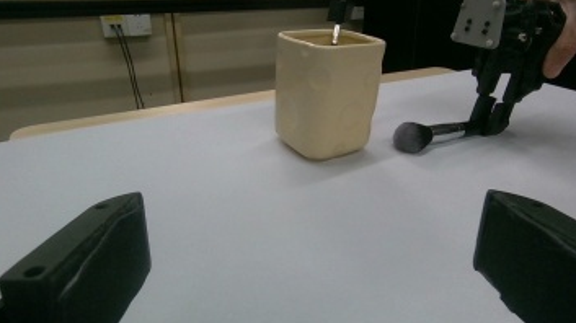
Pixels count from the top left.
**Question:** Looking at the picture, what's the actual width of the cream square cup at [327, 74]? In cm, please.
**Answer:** I'd say 9.5 centimetres.

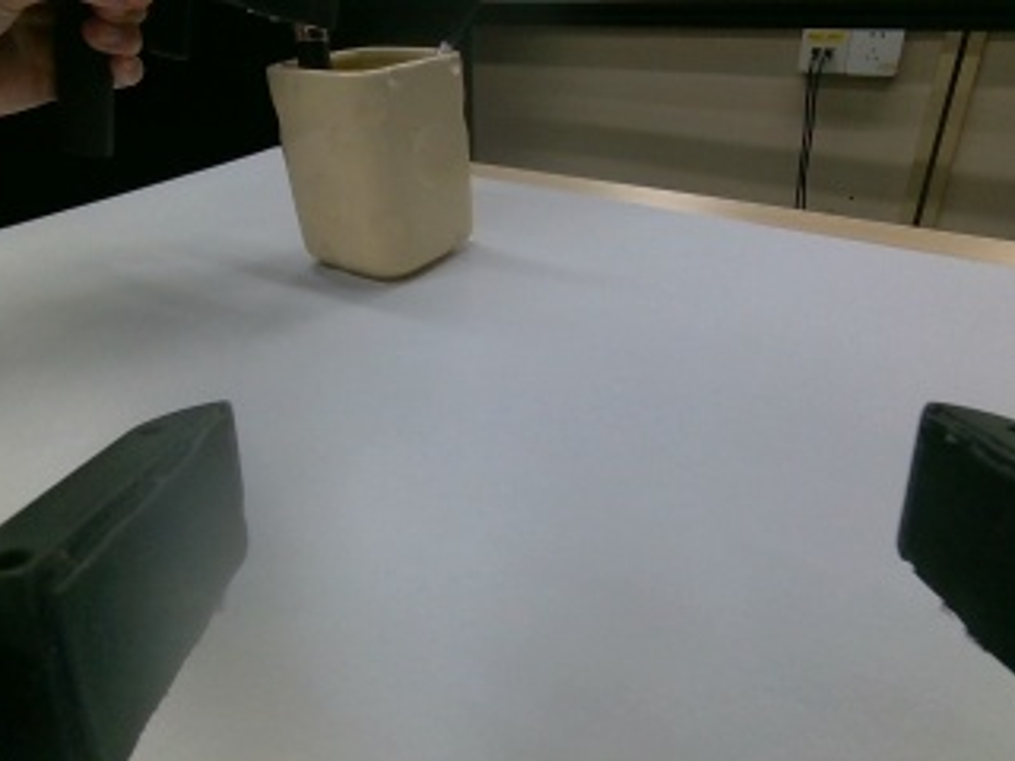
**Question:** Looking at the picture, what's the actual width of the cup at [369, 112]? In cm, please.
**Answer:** I'd say 10.0 centimetres.

